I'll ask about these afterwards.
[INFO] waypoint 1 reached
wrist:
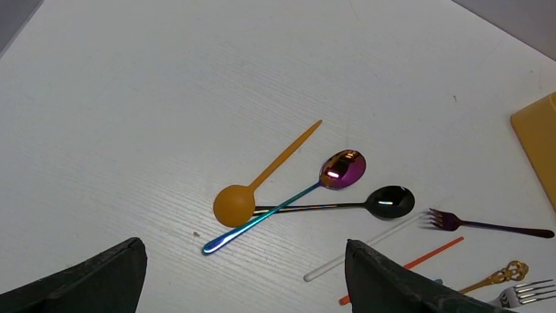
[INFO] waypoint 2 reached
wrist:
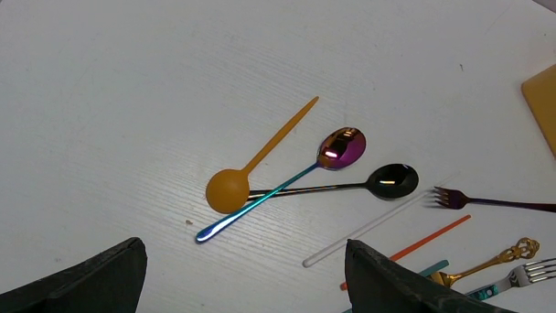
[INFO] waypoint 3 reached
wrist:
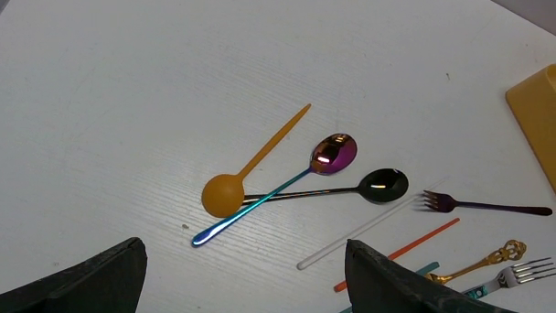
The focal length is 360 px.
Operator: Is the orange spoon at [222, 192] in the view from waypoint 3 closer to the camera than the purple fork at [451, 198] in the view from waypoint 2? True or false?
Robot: True.
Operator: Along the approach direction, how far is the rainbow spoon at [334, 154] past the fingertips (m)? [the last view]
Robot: 0.209 meters.
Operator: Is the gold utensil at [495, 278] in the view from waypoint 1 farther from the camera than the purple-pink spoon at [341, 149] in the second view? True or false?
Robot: True.
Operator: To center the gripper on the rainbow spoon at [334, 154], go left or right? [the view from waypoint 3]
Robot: Right.
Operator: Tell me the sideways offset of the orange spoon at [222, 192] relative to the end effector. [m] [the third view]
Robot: Left by 0.030 meters.
